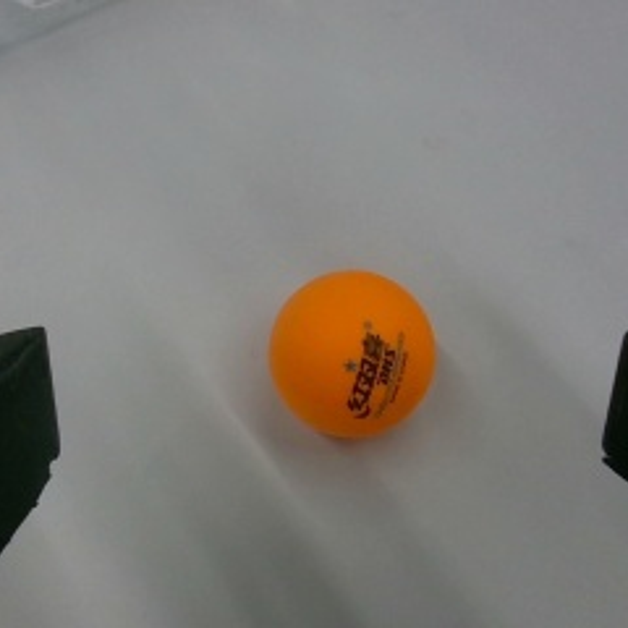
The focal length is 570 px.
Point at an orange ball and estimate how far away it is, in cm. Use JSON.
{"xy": [354, 346], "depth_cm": 12.0}
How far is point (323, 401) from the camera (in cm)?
12.4
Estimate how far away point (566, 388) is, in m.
0.158
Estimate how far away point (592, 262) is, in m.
0.176
